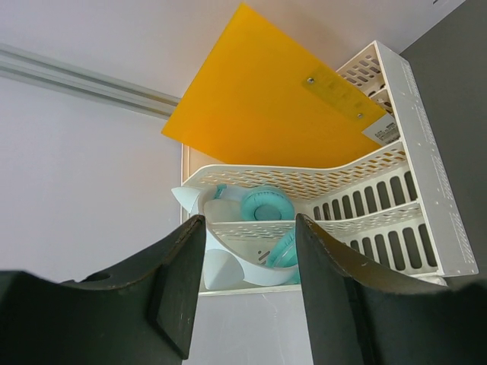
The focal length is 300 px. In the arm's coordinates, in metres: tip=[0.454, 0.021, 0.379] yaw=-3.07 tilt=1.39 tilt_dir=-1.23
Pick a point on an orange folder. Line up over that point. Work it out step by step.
Orange folder: at (262, 103)
Going straight down, the gripper lands: right of the image
Offset right in the image ≈ -0.137 m
Offset up in the image ≈ 0.203 m
Image right, in the arm's axes = (cos(yaw), sin(yaw)) = (cos(-3.07), sin(-3.07)) = (-0.997, -0.072)
Image up, in the arm's axes = (-sin(yaw), cos(yaw)) = (0.072, -0.997)
Move = offset right × image right + offset up × image up = -0.137 × (-0.997, -0.072) + 0.203 × (0.072, -0.997) = (0.151, -0.193) m
New position = tip + move = (0.454, 0.021) + (0.151, -0.193) = (0.605, -0.172) m
Distance to move = √(0.151² + (-0.193)²) = 0.245 m
Lined up to begin with (within 0.02 m)? 0.245 ≥ 0.02, so no
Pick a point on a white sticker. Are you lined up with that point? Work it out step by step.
White sticker: at (383, 132)
Going straight down, the gripper lands: right of the image
Offset right in the image ≈ -0.069 m
Offset up in the image ≈ 0.177 m
Image right, in the arm's axes = (cos(yaw), sin(yaw)) = (cos(-3.07), sin(-3.07)) = (-0.997, -0.072)
Image up, in the arm's axes = (-sin(yaw), cos(yaw)) = (0.072, -0.997)
Move = offset right × image right + offset up × image up = -0.069 × (-0.997, -0.072) + 0.177 × (0.072, -0.997) = (0.082, -0.172) m
New position = tip + move = (0.454, 0.021) + (0.082, -0.172) = (0.536, -0.151) m
Distance to move = √(0.082² + (-0.172)²) = 0.191 m
Lined up (within 0.02 m)? 0.191 ≥ 0.02, so no
